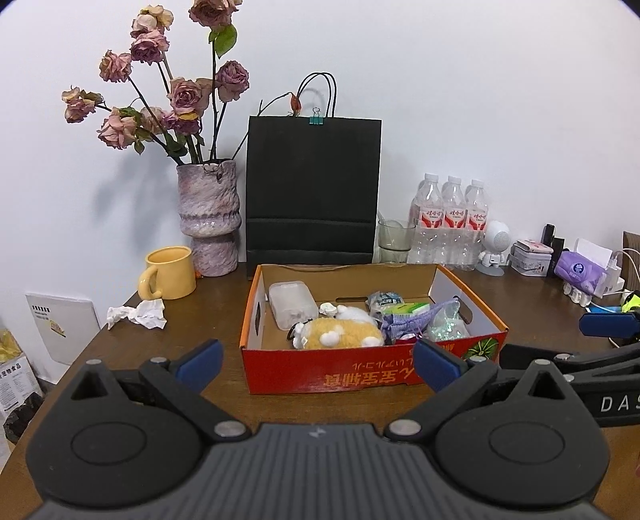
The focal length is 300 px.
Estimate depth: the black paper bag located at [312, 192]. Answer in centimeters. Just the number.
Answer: 55.8
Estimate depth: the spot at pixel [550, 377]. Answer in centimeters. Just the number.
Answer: 6.9
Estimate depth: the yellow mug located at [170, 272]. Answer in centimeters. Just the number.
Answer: 49.9
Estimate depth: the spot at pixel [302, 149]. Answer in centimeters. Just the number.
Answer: 53.2
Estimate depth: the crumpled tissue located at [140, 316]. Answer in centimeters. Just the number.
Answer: 43.5
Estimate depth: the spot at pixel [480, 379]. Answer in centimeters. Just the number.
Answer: 7.8
